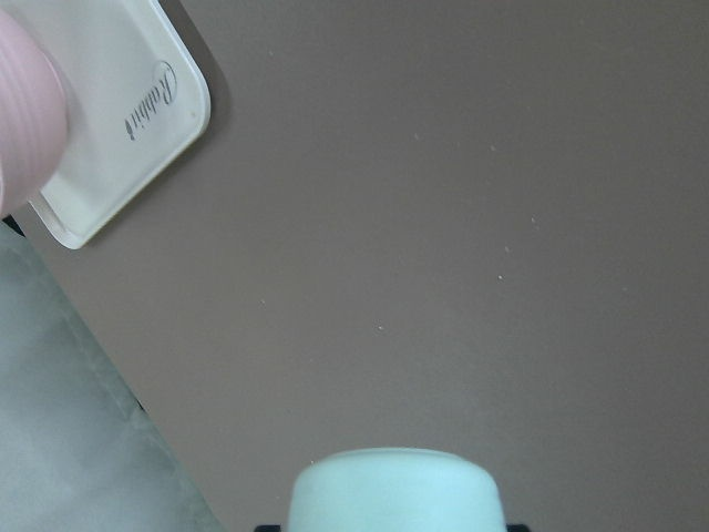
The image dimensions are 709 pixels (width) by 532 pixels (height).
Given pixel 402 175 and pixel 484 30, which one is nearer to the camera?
pixel 484 30

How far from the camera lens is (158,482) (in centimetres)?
118.8

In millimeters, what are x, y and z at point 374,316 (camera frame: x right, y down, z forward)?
(15, 36, 393)

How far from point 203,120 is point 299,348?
0.667ft

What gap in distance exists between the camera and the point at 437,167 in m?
0.32

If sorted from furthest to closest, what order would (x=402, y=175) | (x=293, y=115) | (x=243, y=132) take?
(x=243, y=132) > (x=293, y=115) > (x=402, y=175)

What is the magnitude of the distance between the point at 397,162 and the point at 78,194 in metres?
0.35

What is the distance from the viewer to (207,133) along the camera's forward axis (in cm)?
39.5

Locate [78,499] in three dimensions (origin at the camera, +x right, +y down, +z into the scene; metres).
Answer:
(-0.575, 0.478, 1.065)

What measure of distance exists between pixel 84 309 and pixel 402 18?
51.4 centimetres

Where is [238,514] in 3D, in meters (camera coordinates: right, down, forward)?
(-0.146, 0.308, 0.645)

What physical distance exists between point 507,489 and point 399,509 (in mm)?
323

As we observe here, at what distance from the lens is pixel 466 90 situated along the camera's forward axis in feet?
0.94

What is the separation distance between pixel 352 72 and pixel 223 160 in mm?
136

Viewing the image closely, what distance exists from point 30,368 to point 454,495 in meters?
1.19

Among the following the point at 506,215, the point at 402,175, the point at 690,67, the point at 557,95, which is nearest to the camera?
the point at 690,67

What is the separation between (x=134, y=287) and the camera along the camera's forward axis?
0.54 metres

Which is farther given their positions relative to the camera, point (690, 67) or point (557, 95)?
point (557, 95)

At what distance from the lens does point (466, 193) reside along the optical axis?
0.31 meters

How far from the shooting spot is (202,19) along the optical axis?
1.155 feet

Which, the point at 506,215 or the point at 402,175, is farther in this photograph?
the point at 402,175

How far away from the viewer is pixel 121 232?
50.8 centimetres

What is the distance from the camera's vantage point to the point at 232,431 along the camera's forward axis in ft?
1.86
